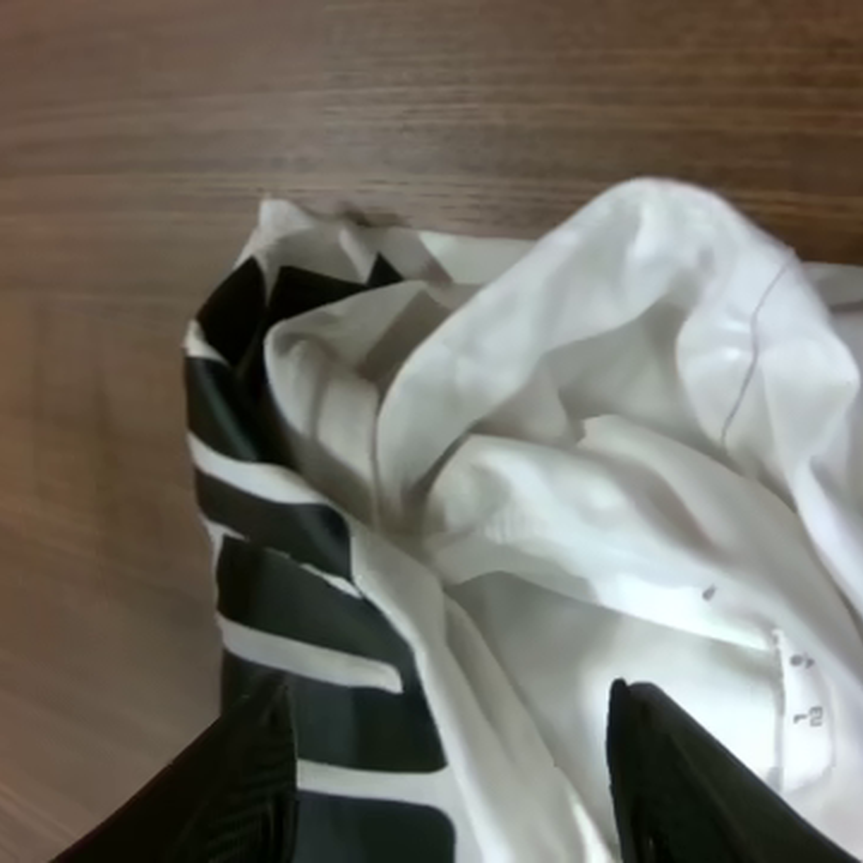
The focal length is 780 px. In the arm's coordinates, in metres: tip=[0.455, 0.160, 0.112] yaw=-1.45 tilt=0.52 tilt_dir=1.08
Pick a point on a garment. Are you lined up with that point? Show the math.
Garment: pixel (581, 468)
Spot straight below the gripper: (629, 546)
Offset right in the image ≈ -0.012 m
Offset up in the image ≈ 0.016 m
Image right, in the arm's axes = (cos(yaw), sin(yaw)) = (cos(-1.45), sin(-1.45)) = (0.121, -0.993)
Image up, in the arm's axes = (-sin(yaw), cos(yaw)) = (0.993, 0.121)
Move = offset right · image right + offset up · image up = -0.012 · (0.121, -0.993) + 0.016 · (0.993, 0.121) = (0.014, 0.014) m
Goal = tip + move = (0.455, 0.160) + (0.014, 0.014) = (0.469, 0.174) m
Length of the move = √(0.014² + 0.014²) = 0.01980 m
Lined up (within 0.02 m)? 0.01980 < 0.02, so yes
